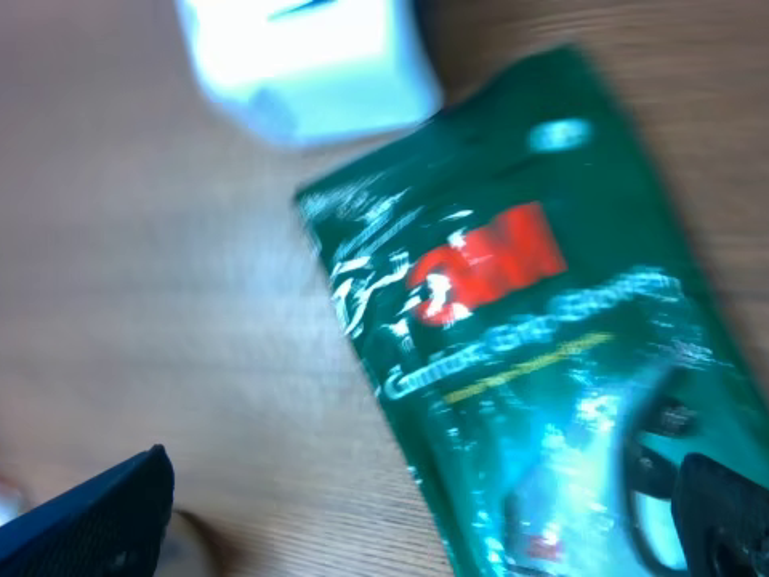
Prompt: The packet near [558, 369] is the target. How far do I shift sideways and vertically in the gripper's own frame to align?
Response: right: 4.9 cm / down: 3.4 cm

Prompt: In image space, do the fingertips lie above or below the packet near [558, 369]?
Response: below

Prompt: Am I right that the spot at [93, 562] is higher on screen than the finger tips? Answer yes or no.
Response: no

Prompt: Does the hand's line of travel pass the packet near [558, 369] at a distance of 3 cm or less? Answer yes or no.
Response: no

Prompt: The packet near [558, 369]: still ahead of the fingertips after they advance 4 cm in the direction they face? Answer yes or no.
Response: yes

